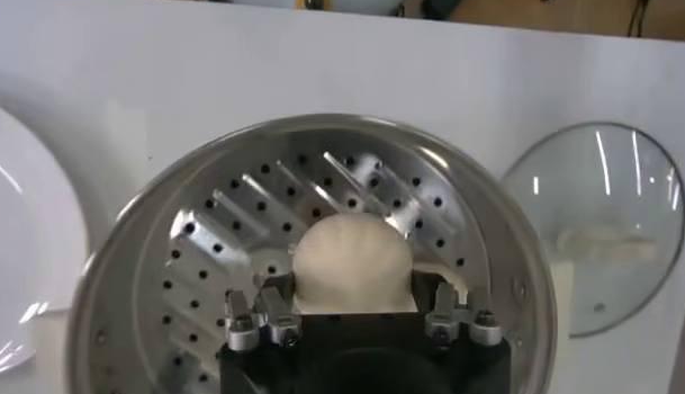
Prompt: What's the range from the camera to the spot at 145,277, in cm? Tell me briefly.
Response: The depth is 26.5 cm.

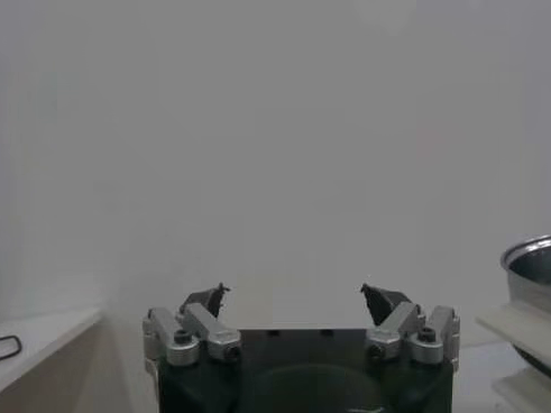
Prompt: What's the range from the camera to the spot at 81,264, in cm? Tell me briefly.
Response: The depth is 66.0 cm.

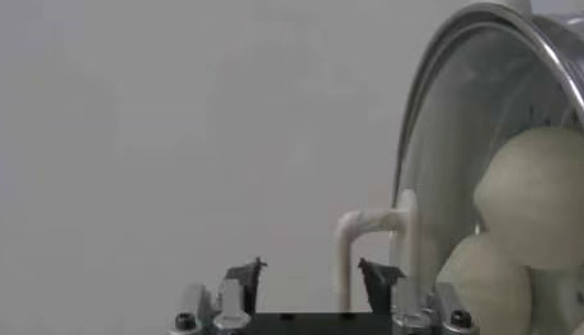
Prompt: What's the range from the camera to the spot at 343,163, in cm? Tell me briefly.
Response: The depth is 56.2 cm.

